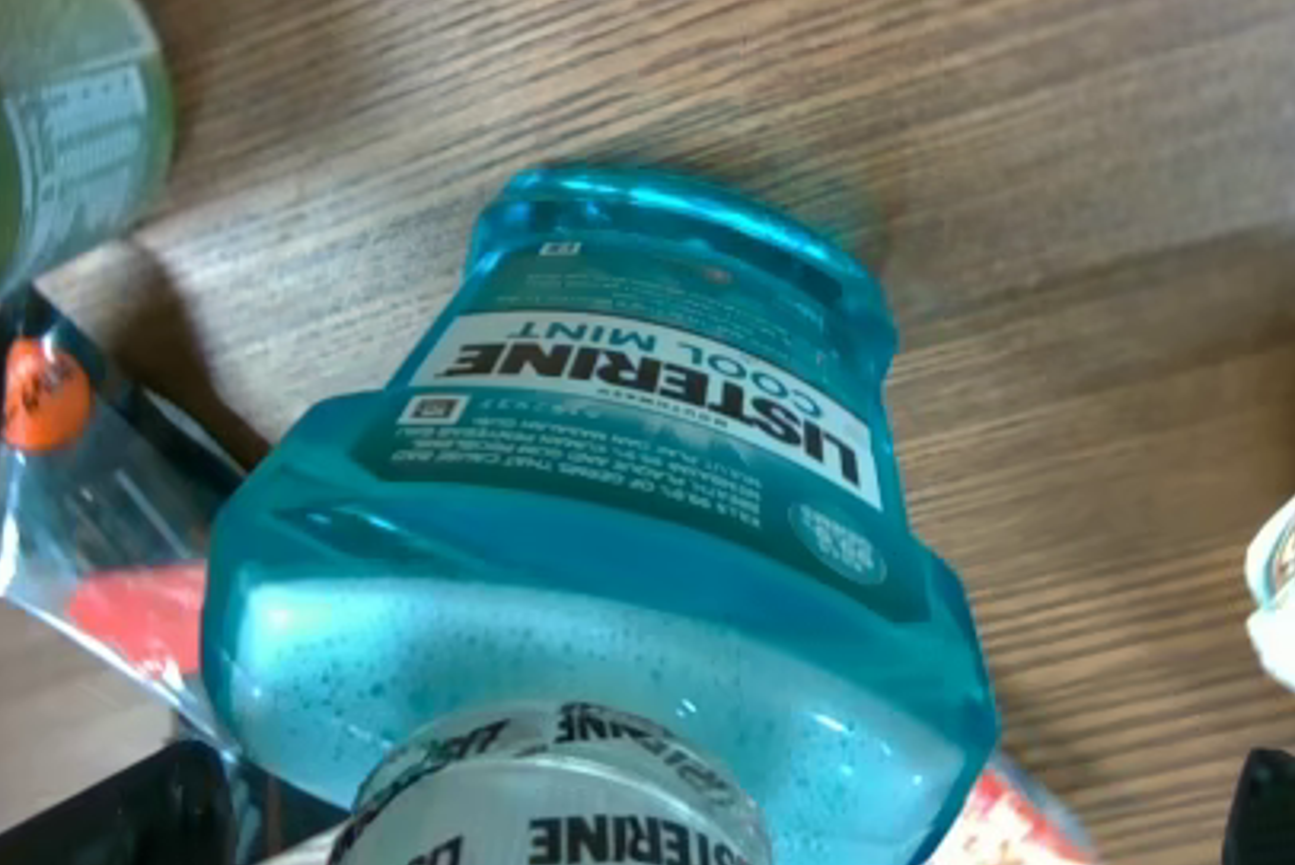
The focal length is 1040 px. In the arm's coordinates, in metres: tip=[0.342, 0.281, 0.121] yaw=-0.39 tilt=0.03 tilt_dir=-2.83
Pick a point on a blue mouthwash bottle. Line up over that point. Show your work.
Blue mouthwash bottle: pixel (582, 528)
Spot straight below the gripper: (728, 780)
Offset right in the picture ≈ -0.013 m
Offset up in the picture ≈ 0.022 m
Picture right, in the arm's axes = (cos(yaw), sin(yaw)) = (cos(-0.39), sin(-0.39)) = (0.925, -0.380)
Picture up, in the arm's axes = (-sin(yaw), cos(yaw)) = (0.380, 0.925)
Move = offset right · picture right + offset up · picture up = -0.013 · (0.925, -0.380) + 0.022 · (0.380, 0.925) = (-0.004, 0.025) m
New position = tip + move = (0.342, 0.281) + (-0.004, 0.025) = (0.338, 0.306) m
Length of the move = √((-0.004)² + 0.025²) = 0.025 m
Already lined up (within 0.02 m)? 0.025 ≥ 0.02, so no
